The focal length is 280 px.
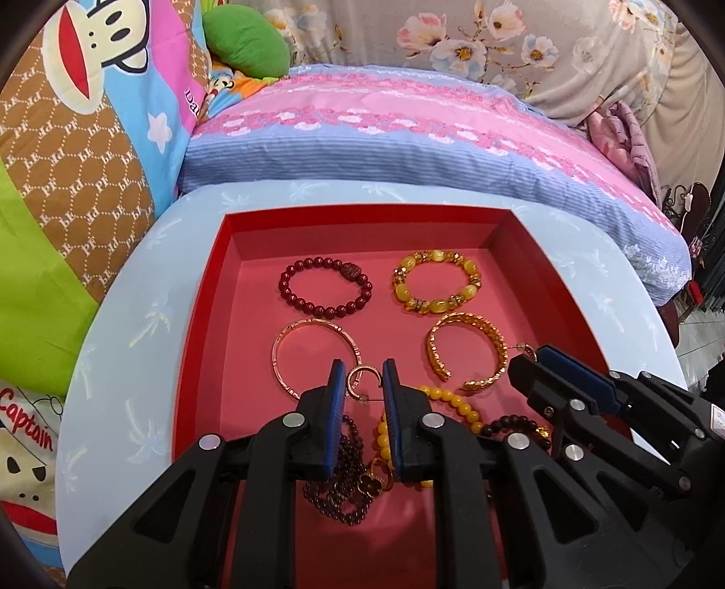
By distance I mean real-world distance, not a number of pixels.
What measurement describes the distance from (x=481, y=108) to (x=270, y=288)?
0.731 meters

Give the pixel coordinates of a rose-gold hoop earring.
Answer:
(360, 378)

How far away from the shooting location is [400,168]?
34.5 cm

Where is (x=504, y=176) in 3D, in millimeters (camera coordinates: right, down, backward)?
(206, -172, -341)

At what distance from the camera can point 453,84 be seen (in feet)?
2.380

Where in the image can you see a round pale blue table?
(113, 408)

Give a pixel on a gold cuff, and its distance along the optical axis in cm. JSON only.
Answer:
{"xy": [467, 354], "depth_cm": 17.9}

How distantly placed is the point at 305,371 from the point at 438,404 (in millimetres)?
85

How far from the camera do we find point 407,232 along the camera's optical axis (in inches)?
8.76

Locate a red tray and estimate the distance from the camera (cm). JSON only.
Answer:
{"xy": [204, 317], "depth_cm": 14.2}

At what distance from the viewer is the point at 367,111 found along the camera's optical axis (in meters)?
0.411

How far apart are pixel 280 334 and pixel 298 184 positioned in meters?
0.204

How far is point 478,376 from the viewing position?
168 mm

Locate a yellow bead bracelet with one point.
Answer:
[453, 403]

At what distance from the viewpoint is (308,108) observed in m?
0.395

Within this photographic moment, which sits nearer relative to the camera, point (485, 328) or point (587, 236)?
point (485, 328)

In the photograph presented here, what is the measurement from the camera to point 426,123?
15.74 inches

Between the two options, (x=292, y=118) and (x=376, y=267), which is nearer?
(x=376, y=267)

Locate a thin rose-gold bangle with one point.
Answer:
(313, 354)

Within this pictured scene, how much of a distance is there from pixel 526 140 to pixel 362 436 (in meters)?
0.618

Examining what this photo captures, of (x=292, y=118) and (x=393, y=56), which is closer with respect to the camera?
(x=292, y=118)

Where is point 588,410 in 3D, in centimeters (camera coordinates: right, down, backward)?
(9.0, 4.6, -7.6)

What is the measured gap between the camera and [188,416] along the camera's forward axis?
106 mm
